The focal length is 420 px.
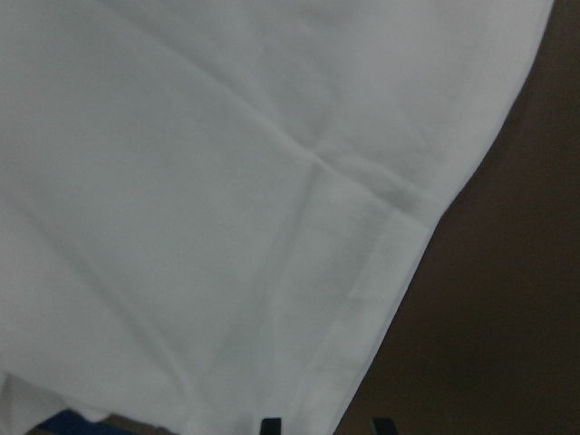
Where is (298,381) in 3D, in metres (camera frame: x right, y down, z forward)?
(0.003, 0.069, 0.175)

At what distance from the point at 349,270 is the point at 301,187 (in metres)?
0.042

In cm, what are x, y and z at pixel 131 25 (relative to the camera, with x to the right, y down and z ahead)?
(-5.4, -6.5, 14.3)

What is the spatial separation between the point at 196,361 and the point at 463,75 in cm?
16.0

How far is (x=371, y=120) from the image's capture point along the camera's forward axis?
166 mm

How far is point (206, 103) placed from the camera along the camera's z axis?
0.498 feet

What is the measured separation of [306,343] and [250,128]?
0.302 feet

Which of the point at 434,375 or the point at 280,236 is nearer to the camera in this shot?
the point at 280,236

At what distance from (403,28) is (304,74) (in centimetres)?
4.5

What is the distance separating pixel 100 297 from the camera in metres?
0.158

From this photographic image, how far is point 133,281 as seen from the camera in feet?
0.519

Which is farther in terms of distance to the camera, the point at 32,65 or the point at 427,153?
the point at 427,153

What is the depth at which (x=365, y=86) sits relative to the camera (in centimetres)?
16.4

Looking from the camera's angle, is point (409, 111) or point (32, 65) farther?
point (409, 111)

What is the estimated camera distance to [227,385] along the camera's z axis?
0.173 metres

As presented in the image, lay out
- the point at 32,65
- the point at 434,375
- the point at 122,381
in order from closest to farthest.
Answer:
the point at 32,65 < the point at 122,381 < the point at 434,375

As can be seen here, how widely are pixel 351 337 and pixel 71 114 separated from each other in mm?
139

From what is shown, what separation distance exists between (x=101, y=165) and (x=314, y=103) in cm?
8.1

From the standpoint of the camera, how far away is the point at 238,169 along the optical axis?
157 mm

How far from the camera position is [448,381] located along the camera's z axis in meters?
0.191

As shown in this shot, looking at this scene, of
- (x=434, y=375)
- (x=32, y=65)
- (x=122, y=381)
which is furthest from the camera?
(x=434, y=375)

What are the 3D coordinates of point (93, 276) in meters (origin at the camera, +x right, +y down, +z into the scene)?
(-0.073, 0.023, 0.156)

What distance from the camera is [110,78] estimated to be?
0.146 m
